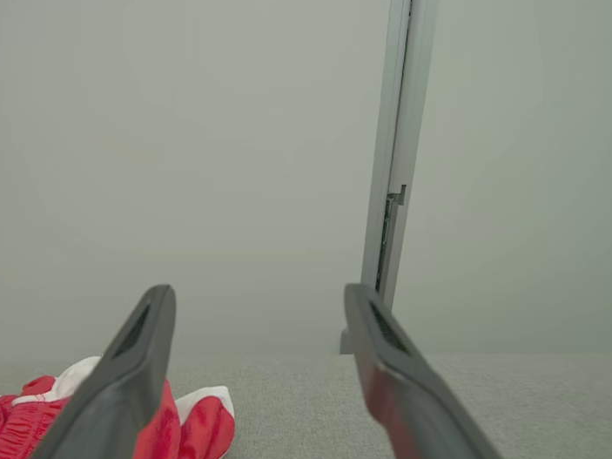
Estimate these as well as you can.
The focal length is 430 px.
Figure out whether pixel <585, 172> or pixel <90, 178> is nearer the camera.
pixel <90, 178>
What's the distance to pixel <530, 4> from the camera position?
~26.2 inches
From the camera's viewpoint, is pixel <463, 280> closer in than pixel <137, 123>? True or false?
false
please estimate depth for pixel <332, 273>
~29.3 inches
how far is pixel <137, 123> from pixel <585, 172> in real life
~28.9 inches
